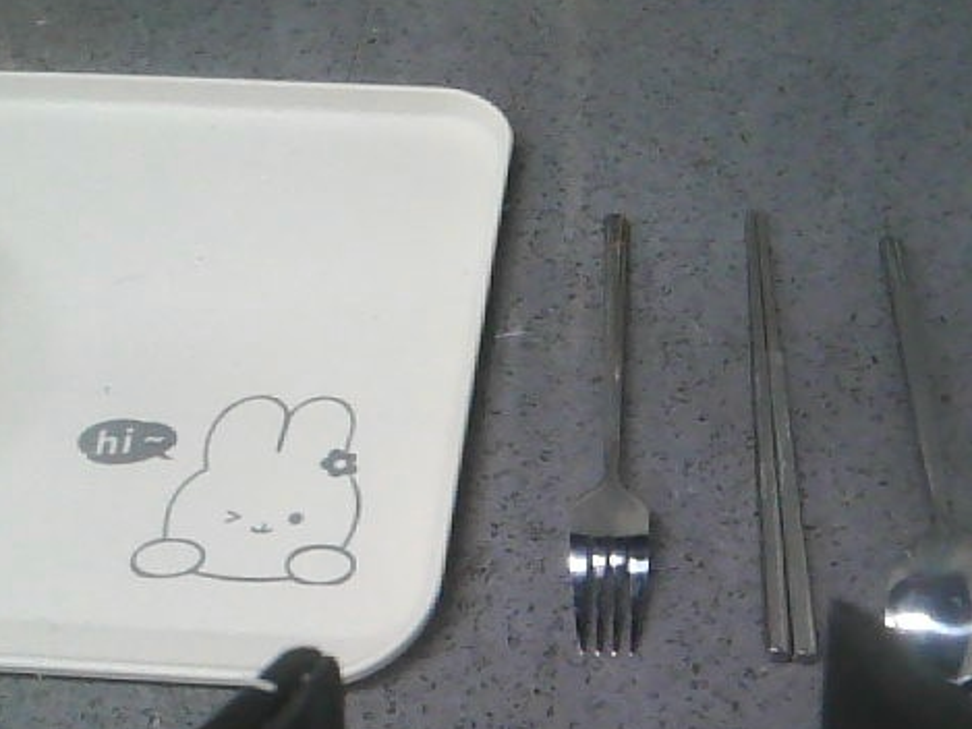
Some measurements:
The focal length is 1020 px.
Q1. From the tips of the fingers, how far is it to the fork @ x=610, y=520 (centimetres)? A rough figure will do. Don't use digits.
A1. twenty centimetres

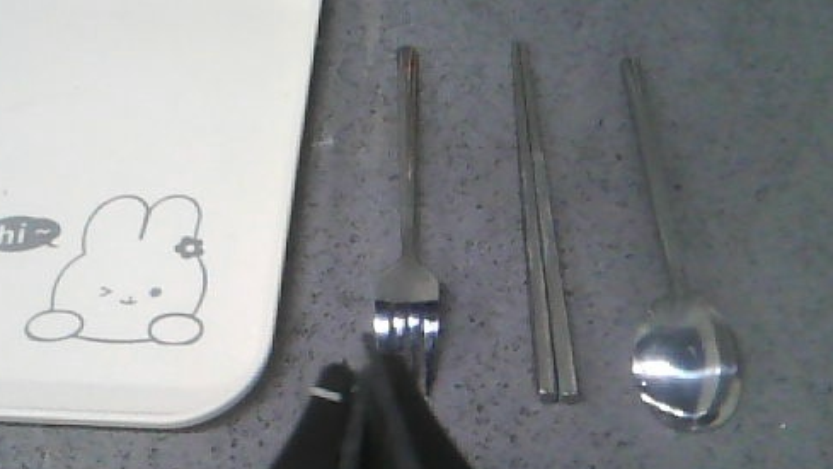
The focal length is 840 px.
Q2. From the tips of the fingers, how far is it to the fork @ x=407, y=290 (centimetres)? A rough figure will do. Don't use digits.
A2. twenty-one centimetres

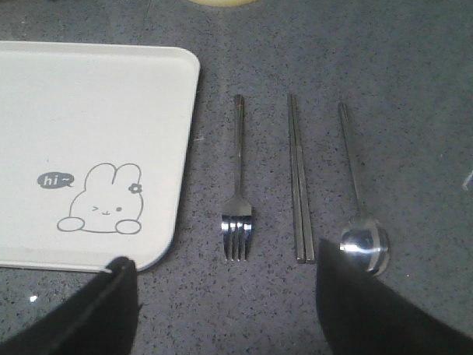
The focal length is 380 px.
Q3. From the tips of the fingers, how far is it to the fork @ x=236, y=209 (centimetres)? A rough figure will do. Don't use digits.
A3. twenty centimetres

